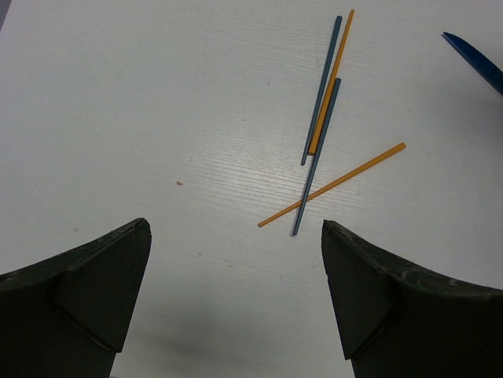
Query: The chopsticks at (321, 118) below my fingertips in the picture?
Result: no
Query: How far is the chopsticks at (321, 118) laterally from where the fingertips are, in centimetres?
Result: 8.8 centimetres to the right
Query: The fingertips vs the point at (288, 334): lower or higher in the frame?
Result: higher
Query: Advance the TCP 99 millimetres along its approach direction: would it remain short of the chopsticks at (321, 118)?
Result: yes
